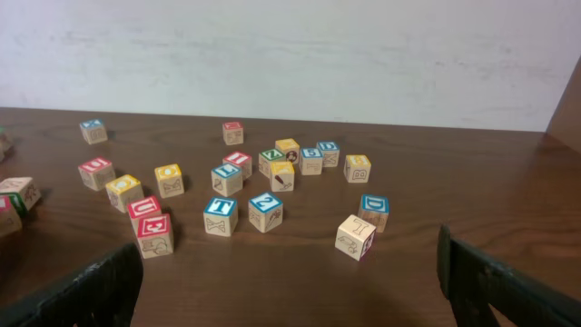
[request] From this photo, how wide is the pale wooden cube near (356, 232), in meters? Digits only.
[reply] 0.038
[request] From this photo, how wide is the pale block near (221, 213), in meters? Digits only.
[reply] 0.036
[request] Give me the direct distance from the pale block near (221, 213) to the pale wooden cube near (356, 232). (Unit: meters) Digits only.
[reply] 0.144
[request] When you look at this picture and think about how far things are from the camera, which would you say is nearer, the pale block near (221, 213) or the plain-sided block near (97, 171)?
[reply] pale block
